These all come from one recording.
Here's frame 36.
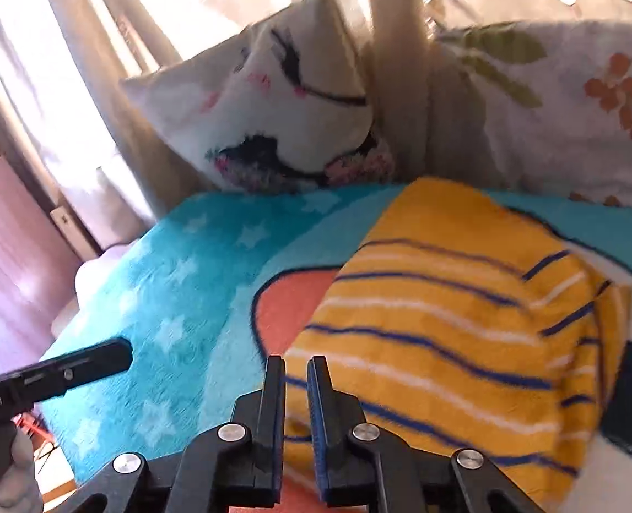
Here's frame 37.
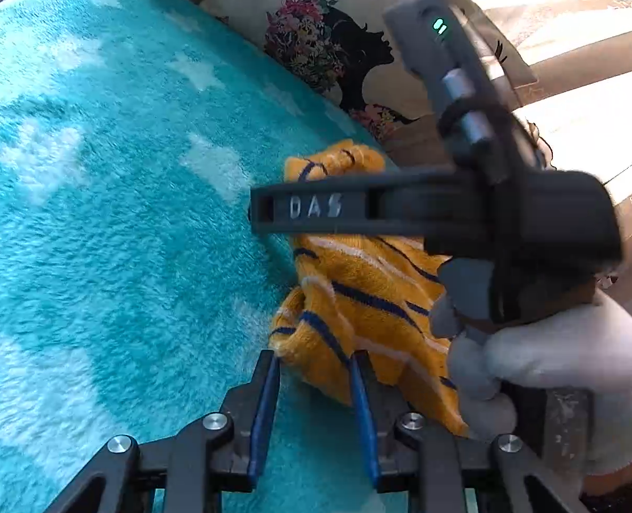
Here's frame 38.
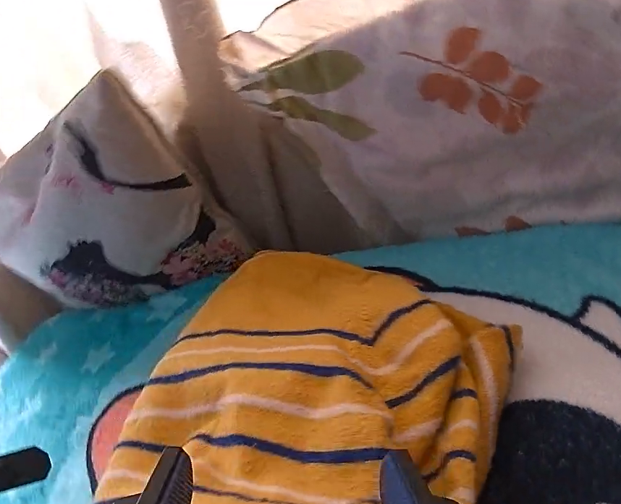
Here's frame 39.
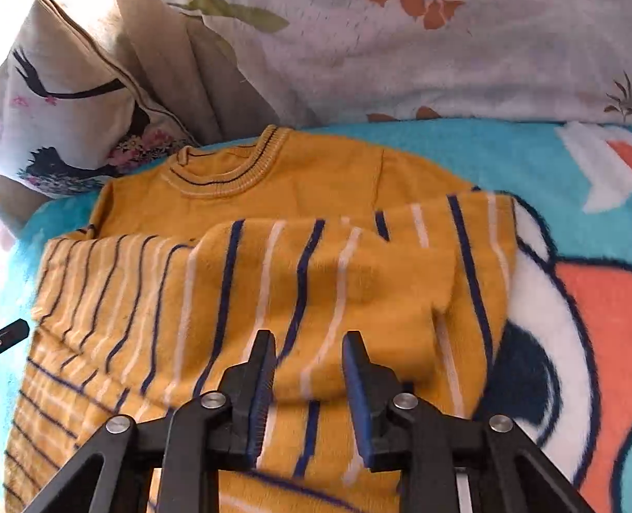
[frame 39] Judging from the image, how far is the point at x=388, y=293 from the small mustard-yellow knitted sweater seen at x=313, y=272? That's roughly 36 mm.
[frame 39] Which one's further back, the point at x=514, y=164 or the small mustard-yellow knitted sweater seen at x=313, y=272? It would be the point at x=514, y=164.
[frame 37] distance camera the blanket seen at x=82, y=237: That's 109 mm.
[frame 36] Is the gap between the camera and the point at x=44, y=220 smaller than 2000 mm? yes
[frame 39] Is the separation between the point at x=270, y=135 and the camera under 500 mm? yes
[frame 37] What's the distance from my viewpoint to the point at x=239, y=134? Depth: 227 mm.
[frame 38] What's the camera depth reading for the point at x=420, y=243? 391 mm from the camera.
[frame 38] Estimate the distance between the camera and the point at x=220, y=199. Somewhere near 485 mm.
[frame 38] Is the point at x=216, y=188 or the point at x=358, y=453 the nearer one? The nearer one is the point at x=358, y=453.
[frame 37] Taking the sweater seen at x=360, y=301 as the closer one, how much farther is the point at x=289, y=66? Roughly 224 mm farther from the camera.
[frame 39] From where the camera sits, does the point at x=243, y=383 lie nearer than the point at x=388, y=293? yes
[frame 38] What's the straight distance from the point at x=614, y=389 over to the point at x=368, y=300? Straight line: 154 mm.
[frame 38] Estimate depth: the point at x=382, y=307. The camera is 246 mm from the point at x=382, y=307.
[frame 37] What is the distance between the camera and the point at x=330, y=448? That's 138 mm.
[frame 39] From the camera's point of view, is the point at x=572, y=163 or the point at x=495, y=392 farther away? The point at x=572, y=163, it's more distant.
